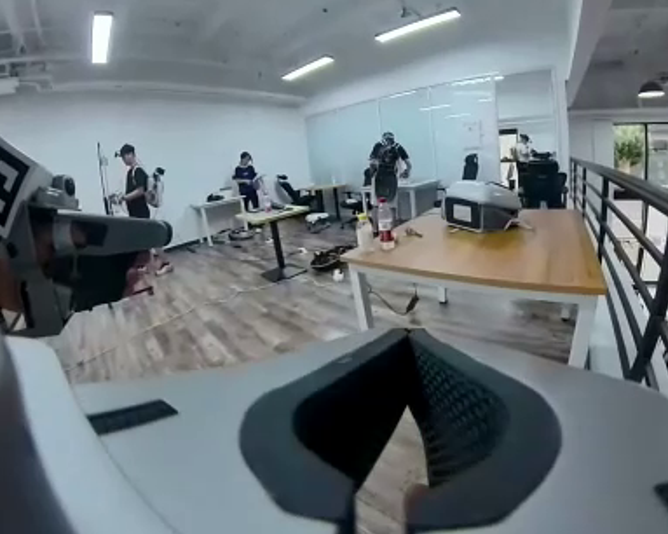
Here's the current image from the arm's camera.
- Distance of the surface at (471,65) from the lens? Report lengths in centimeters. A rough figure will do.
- 288 cm
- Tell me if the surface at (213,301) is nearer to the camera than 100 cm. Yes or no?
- No
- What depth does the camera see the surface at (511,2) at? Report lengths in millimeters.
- 1956 mm
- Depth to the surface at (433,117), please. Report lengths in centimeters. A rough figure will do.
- 369 cm
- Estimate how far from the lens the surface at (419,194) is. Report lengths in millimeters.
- 3955 mm
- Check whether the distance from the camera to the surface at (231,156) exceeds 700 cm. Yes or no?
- No
